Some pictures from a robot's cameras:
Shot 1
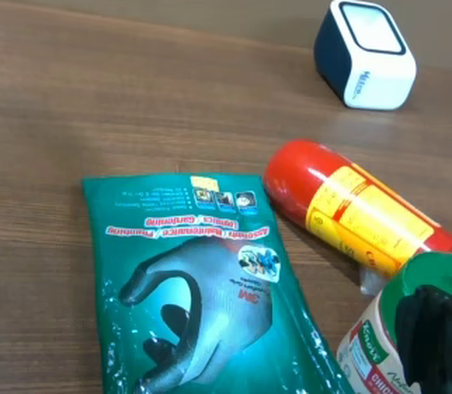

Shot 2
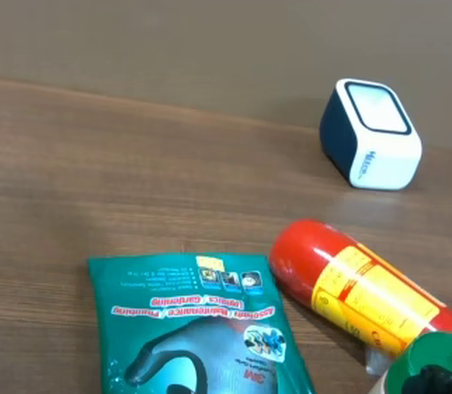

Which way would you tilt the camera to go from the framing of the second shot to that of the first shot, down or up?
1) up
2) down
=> 2)
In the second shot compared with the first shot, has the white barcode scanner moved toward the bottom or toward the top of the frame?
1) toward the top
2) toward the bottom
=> 2)
